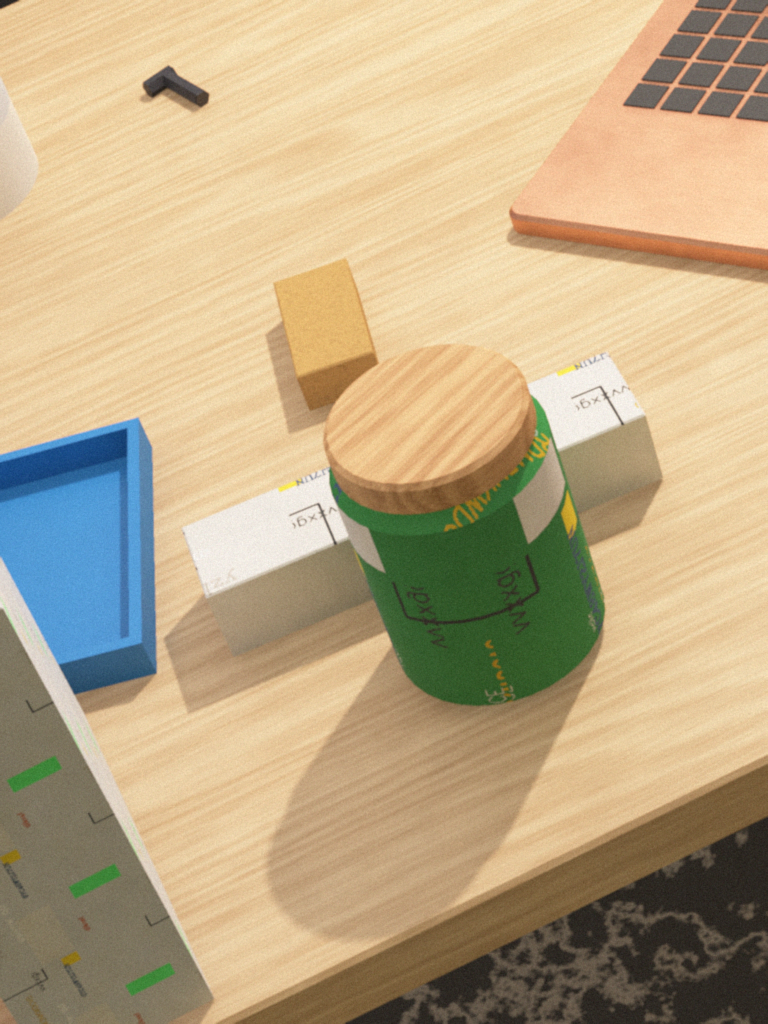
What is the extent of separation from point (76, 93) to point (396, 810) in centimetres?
54.7

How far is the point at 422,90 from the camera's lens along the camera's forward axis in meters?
1.266

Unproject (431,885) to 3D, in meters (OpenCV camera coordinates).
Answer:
(0.017, 0.130, 0.913)

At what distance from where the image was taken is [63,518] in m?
1.106

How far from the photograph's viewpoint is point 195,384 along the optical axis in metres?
1.151

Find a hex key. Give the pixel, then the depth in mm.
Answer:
[175, 85], 1318 mm

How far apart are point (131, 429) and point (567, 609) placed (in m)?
0.251

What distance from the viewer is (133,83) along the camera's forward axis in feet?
4.408

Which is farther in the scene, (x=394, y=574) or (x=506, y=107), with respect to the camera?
(x=506, y=107)

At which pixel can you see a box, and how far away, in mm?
[325,331], 1119 mm

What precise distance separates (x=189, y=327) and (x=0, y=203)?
6.20 inches

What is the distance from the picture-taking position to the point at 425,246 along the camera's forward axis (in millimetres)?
1177

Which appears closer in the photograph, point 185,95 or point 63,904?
point 63,904

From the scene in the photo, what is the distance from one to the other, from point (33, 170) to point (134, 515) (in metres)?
0.297

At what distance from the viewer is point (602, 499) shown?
1.024 meters

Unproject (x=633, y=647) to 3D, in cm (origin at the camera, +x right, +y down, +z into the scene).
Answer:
(9.2, 5.0, 96.7)

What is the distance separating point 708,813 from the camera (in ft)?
3.011

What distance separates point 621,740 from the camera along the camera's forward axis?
93.6 centimetres

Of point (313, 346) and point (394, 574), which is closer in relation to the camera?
point (394, 574)
